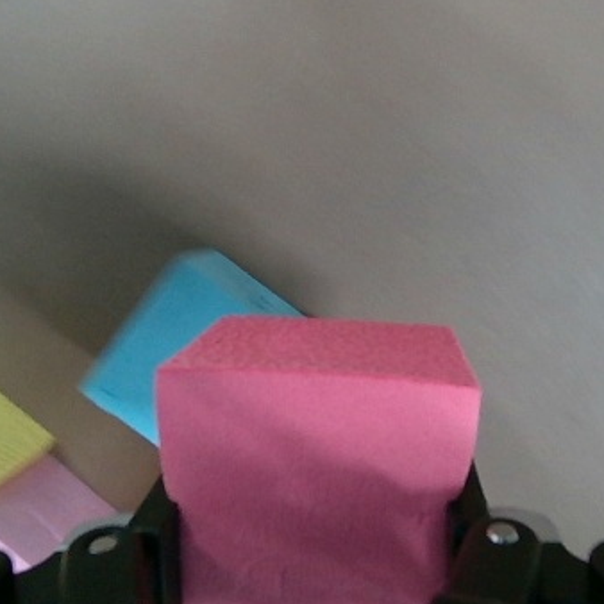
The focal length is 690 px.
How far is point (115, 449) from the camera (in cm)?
30.4
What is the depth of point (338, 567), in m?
0.14
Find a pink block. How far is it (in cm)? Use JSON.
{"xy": [318, 436], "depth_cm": 13.1}
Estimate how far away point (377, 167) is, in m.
0.30
